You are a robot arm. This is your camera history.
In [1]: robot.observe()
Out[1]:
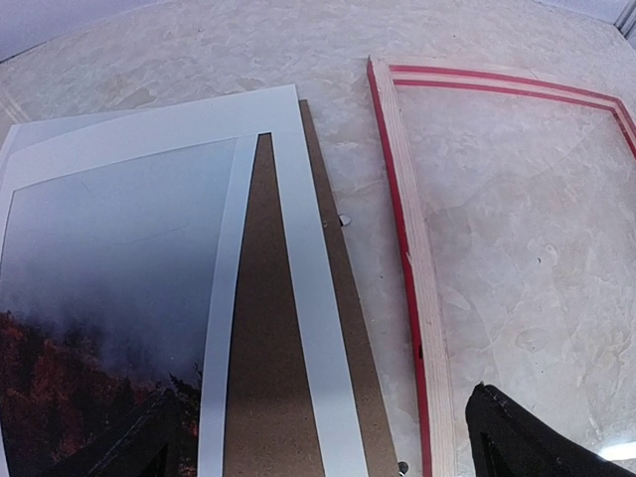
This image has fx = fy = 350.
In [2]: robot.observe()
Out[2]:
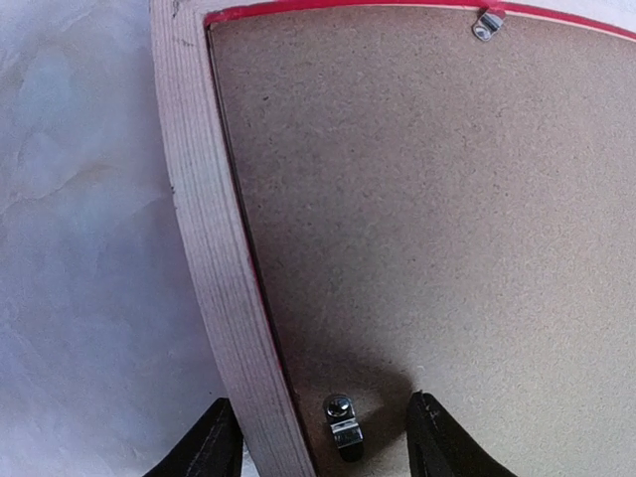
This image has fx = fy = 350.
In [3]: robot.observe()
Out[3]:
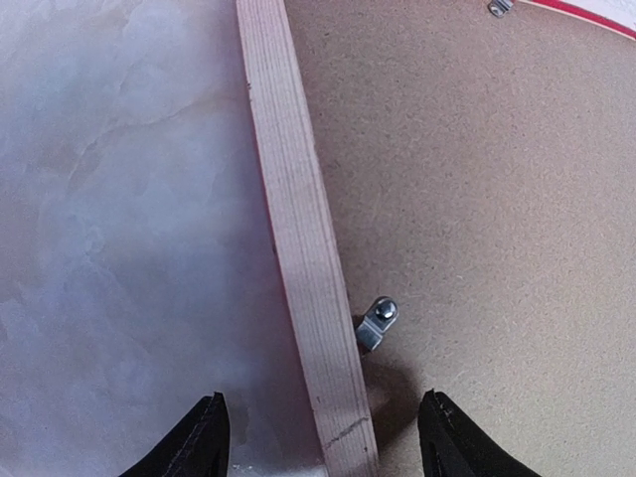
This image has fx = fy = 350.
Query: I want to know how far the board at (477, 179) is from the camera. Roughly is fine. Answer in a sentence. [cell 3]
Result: Judging by eye, the board at (477, 179) is 11 cm from the camera.
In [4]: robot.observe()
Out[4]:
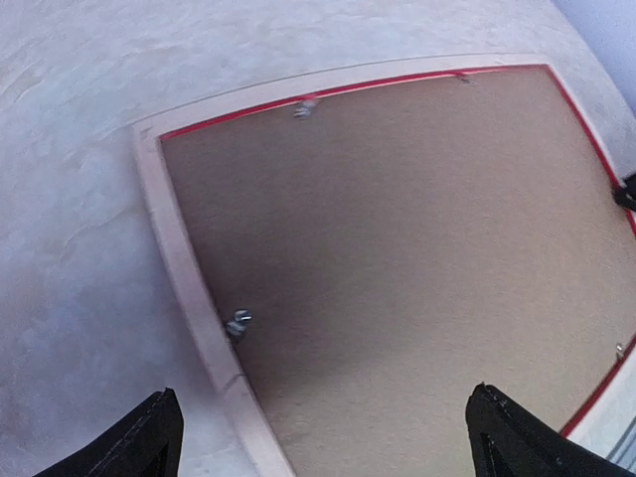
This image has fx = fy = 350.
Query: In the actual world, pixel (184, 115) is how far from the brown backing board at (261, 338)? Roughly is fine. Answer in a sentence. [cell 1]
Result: The distance separating pixel (184, 115) and the brown backing board at (261, 338) is roughly 20 cm.
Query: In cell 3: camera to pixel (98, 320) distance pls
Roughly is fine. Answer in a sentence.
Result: Pixel (98, 320) lies at roughly 9 cm from the camera.
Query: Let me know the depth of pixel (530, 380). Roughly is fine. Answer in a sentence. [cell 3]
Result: Seen from the camera, pixel (530, 380) lies at a depth of 11 cm.
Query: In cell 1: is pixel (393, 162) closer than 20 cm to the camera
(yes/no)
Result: No.
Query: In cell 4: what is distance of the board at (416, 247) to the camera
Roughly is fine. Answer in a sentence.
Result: Looking through the camera, the board at (416, 247) is about 22 cm away.
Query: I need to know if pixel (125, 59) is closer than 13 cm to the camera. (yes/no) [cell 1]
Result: No.
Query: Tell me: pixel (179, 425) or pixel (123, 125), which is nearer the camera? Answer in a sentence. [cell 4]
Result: Looking at pixel (179, 425) and pixel (123, 125), the camera sits closer to pixel (179, 425).
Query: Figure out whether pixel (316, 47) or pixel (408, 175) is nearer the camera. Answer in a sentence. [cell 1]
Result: Of pixel (408, 175) and pixel (316, 47), nearest the camera position is pixel (408, 175).
